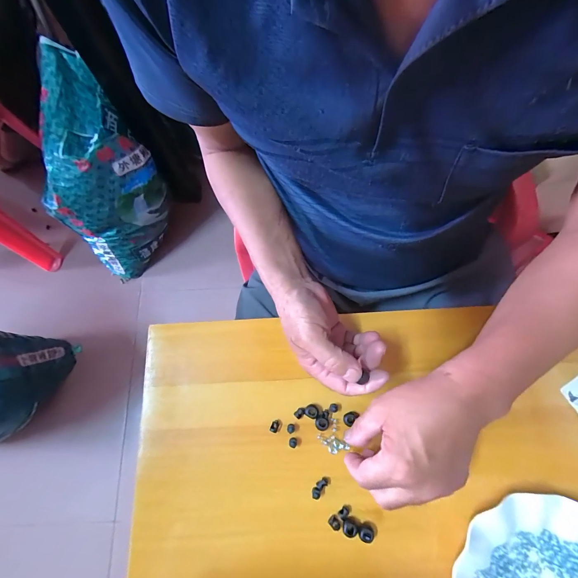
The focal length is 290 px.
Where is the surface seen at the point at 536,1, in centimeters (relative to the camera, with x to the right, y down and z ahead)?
(11.9, -13.8, 14.1)

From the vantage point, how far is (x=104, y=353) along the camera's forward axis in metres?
0.902

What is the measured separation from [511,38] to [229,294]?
977mm

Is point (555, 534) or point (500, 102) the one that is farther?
point (555, 534)

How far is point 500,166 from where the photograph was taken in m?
0.225

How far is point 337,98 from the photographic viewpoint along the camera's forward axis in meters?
0.199

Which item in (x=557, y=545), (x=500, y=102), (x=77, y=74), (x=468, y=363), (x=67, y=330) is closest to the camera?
(x=500, y=102)

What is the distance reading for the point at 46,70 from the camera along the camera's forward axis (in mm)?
631

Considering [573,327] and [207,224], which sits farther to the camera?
[207,224]

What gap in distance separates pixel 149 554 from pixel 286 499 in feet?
0.487

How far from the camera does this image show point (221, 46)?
0.615 feet

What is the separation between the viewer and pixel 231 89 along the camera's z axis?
20.5 centimetres

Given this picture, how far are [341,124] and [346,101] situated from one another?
16mm

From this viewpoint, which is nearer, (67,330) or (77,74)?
(77,74)

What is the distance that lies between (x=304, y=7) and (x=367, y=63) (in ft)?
0.154

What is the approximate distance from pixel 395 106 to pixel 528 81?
2.92 inches

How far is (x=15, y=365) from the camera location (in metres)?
0.706

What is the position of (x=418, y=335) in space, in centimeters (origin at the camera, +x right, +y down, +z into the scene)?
(15.7, 5.7, 35.7)

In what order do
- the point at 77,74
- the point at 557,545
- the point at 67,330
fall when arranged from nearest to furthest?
1. the point at 557,545
2. the point at 77,74
3. the point at 67,330

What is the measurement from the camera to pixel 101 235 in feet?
2.518

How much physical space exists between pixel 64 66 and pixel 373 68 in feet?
2.667

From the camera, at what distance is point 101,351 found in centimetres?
90.1

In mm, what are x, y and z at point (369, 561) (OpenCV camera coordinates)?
(80, 271, 291)
